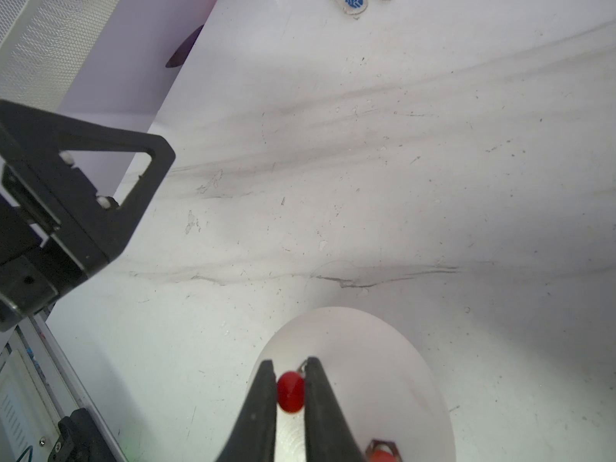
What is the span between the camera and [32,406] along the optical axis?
33.2cm

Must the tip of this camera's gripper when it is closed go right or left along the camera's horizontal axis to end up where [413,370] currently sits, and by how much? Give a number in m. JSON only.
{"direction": "right", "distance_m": 0.060}

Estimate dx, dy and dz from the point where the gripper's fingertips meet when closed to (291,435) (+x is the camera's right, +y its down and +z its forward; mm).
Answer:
(0, 36, 20)

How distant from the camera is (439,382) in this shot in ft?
0.669

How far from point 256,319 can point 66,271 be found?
7.13 inches

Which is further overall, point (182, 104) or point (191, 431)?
point (182, 104)

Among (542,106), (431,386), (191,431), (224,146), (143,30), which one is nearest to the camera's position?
(431,386)

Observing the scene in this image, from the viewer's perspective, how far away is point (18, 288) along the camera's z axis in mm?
88

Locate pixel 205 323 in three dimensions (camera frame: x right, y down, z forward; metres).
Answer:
(-0.115, 0.095, 0.280)

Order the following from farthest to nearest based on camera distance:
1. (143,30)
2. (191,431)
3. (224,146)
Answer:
(143,30) > (224,146) > (191,431)

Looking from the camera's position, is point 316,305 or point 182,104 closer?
point 316,305

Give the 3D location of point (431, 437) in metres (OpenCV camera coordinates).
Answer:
(0.053, 0.085, 0.121)

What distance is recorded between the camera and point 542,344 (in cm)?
19.2

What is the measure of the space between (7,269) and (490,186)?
0.977ft

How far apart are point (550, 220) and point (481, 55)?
15.3 cm

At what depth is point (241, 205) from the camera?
302mm

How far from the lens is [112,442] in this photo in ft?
0.918

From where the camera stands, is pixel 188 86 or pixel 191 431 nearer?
pixel 191 431

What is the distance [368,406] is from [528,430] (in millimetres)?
143

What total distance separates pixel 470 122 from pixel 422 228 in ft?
0.326

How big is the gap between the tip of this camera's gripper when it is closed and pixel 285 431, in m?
0.042

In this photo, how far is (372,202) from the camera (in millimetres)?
253

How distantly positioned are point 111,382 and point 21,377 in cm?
19.6

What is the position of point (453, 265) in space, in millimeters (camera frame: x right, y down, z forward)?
(115, 26, 219)

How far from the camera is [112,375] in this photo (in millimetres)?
304

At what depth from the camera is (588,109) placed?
0.711 ft

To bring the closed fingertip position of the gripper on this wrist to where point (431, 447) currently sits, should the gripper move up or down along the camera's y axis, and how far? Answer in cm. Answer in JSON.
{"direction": "down", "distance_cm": 3.9}
